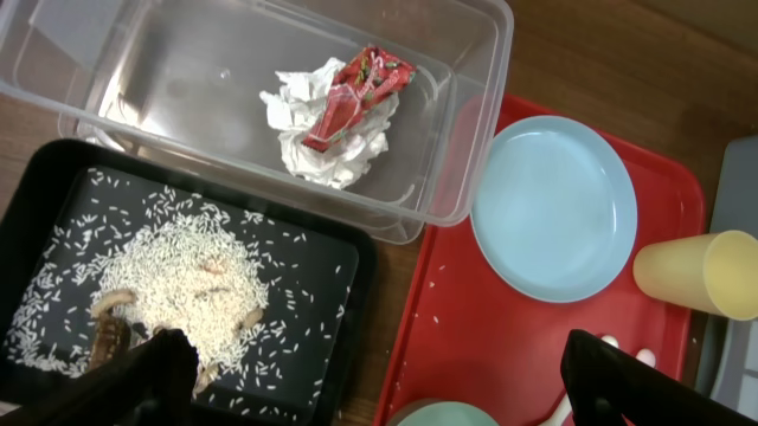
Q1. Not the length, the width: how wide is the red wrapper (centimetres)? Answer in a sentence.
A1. For the red wrapper, the width is 4 centimetres.

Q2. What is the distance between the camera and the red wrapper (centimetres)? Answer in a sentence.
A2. The distance between the lens and the red wrapper is 34 centimetres.

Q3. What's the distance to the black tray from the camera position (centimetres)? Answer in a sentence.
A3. The camera sees the black tray at a depth of 34 centimetres.

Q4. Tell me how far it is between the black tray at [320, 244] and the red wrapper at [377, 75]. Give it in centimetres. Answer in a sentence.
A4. The red wrapper at [377, 75] lies at a distance from the black tray at [320, 244] of about 16 centimetres.

